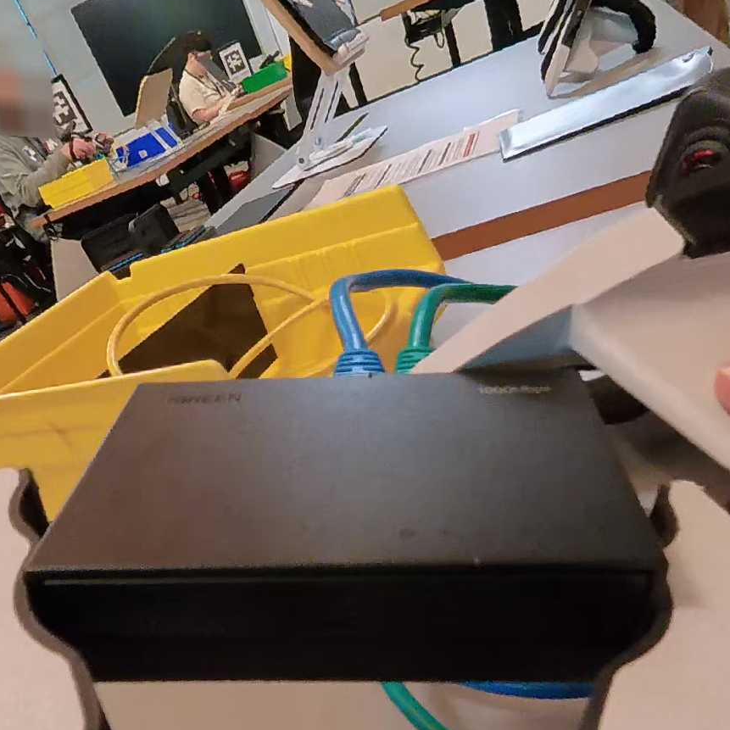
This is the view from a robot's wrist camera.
Query: Judging by depth only, is the black switch at (348,495) nearer to the viewer than the grey table at (550,193)?
Result: Yes.
Query: Judging by depth only, is the spot at (659,702) nearer to the viewer than the spot at (230,109)?
Result: Yes.
Query: What depth does the camera see the spot at (270,361) at? In meters, please.
Result: 0.506
Query: Tell me how far into the scene the spot at (286,659) sits, measured from the camera. In meters, please.
Result: 0.089
Query: Taking depth into account, what's the distance between the grey table at (550,193) and the black switch at (348,495)? In meters, please.
Result: 0.583
Query: how much further is the spot at (253,158) than the spot at (539,663) from the cam
In meters, please.
Result: 4.380
